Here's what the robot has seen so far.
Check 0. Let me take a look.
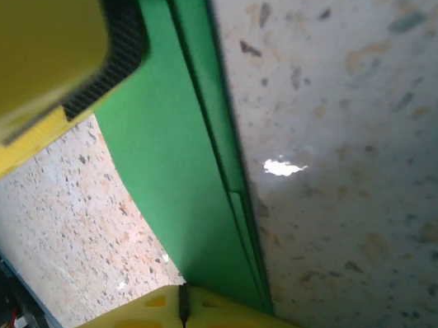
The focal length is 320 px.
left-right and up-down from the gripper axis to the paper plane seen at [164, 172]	Left: 5 mm, then up: 41 mm
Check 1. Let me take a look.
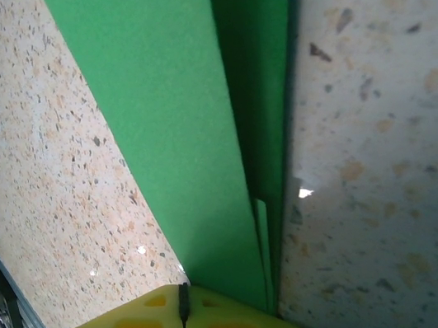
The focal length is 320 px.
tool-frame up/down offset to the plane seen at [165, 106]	Up: 57 mm
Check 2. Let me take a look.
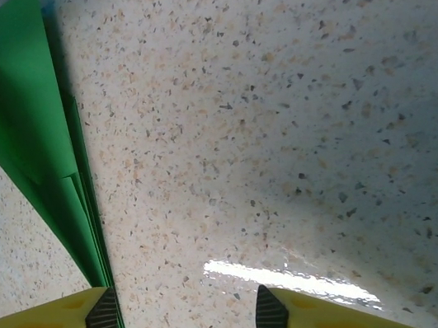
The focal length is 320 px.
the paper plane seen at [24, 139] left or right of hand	Left
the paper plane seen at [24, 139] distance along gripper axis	127 mm
